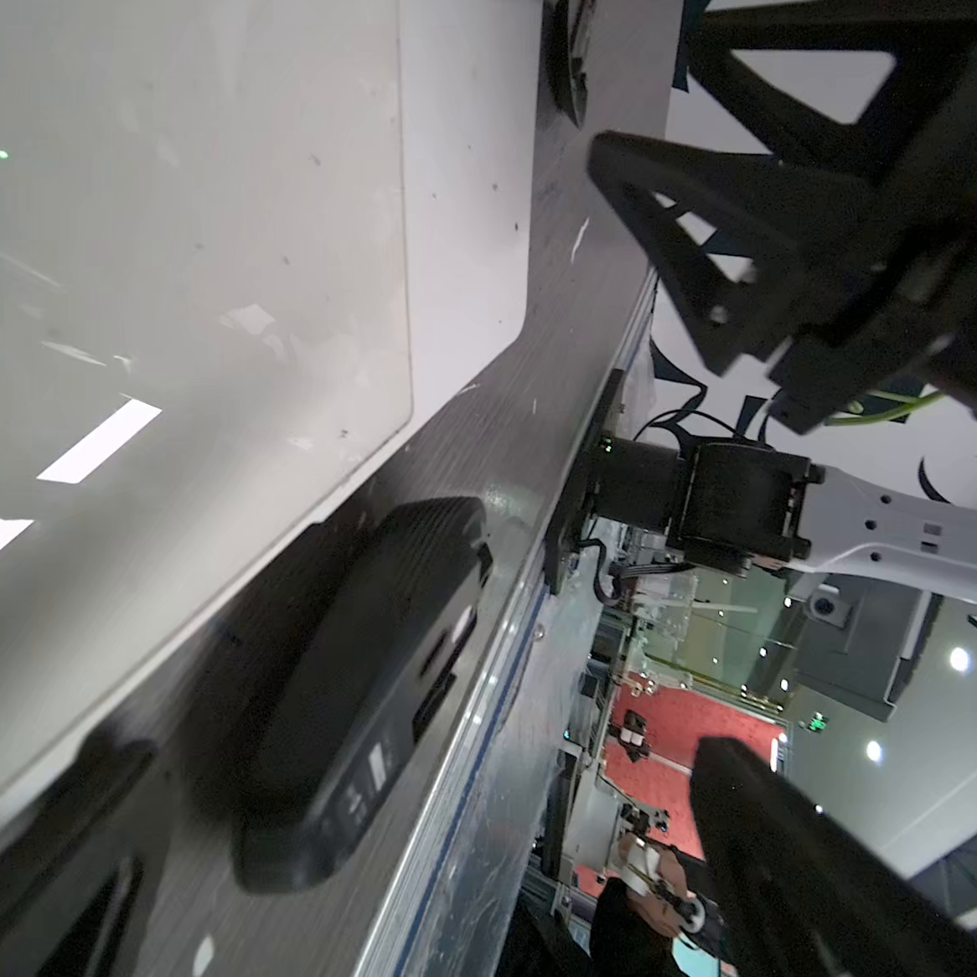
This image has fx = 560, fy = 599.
* **fingertip plane to the mouse at (x=359, y=694):** 2.1cm.
* **the mouse at (x=359, y=694) horizontal side vs hand:** Left.
